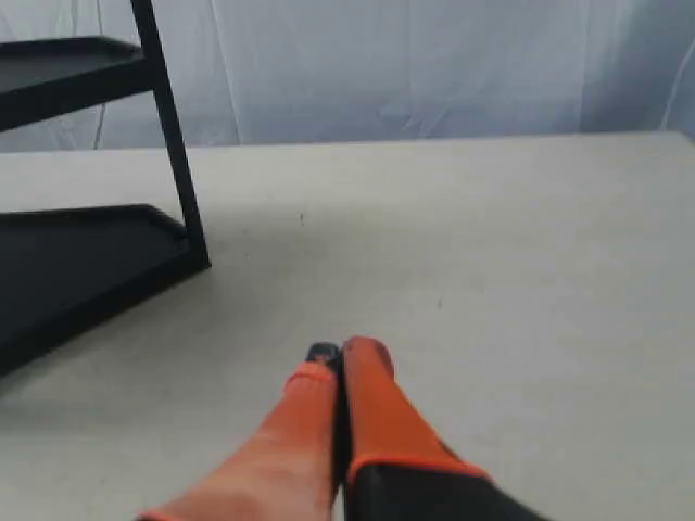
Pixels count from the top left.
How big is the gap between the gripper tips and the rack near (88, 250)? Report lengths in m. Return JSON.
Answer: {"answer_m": 0.409}
